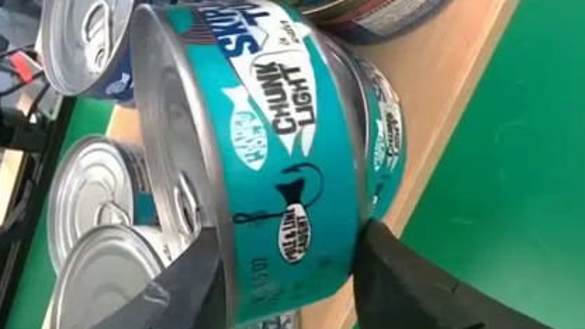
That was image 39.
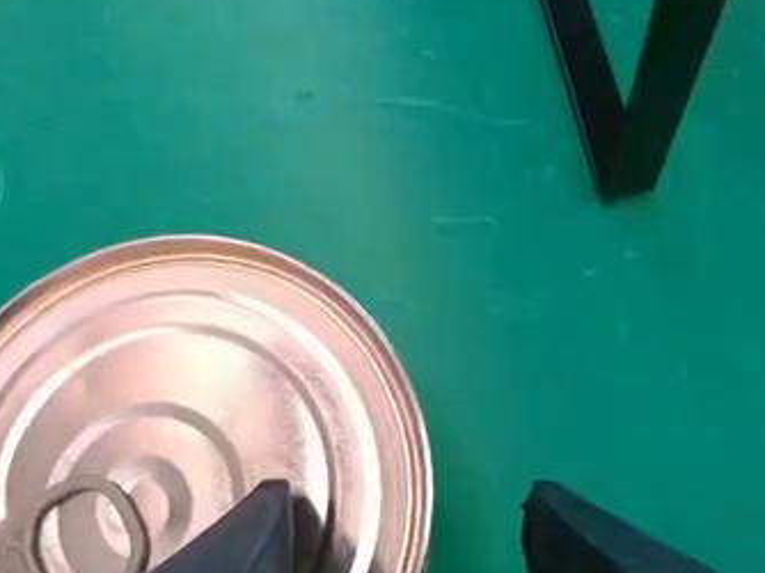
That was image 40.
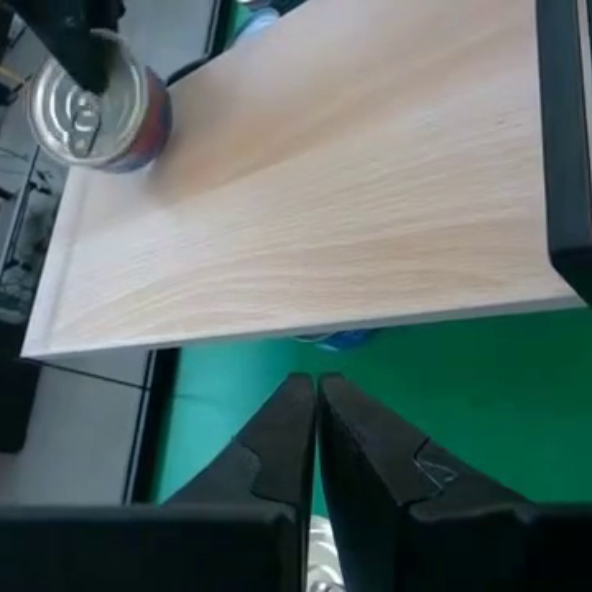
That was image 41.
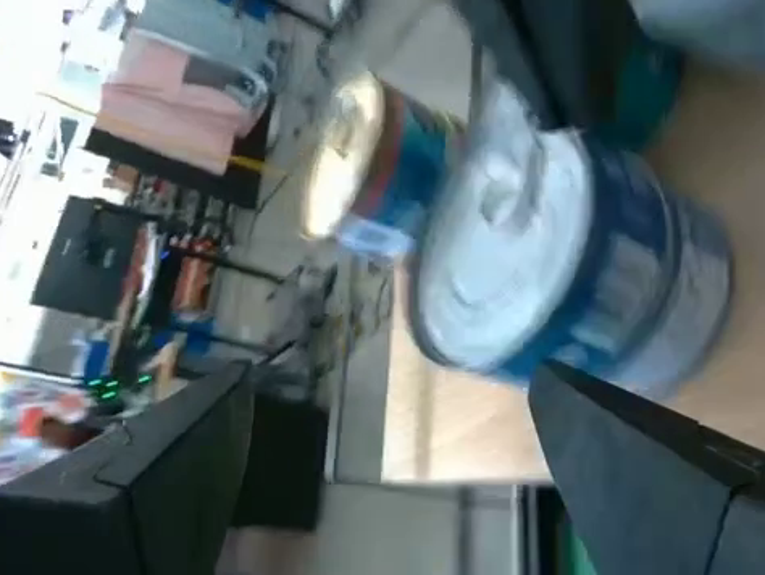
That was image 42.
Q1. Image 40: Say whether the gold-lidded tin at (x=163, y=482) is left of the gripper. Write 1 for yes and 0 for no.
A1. 1

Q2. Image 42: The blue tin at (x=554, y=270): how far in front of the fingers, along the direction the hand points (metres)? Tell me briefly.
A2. Estimated 0.032 m.

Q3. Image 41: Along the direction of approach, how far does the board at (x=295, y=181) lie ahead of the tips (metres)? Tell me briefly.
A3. Something like 0.164 m.

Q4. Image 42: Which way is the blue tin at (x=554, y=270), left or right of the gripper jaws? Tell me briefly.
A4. Right, that's it.

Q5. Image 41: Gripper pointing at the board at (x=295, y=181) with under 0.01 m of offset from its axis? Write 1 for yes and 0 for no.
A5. 0

